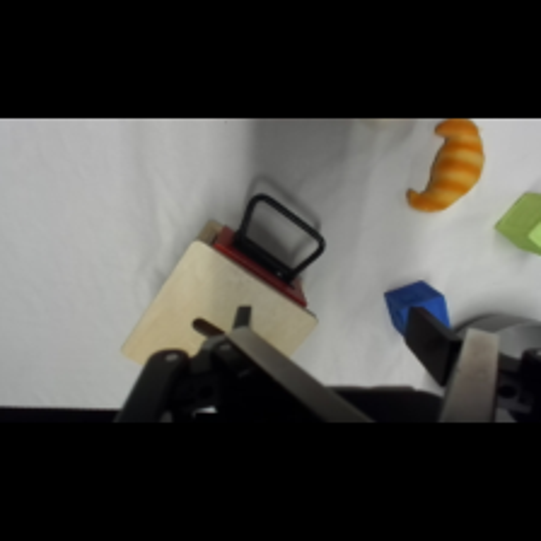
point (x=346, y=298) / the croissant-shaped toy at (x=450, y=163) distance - 8.3 inches
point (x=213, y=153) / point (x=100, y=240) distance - 7.4 inches
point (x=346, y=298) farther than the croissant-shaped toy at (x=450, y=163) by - 3.2 inches
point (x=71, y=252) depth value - 15.2 inches
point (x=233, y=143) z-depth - 13.8 inches
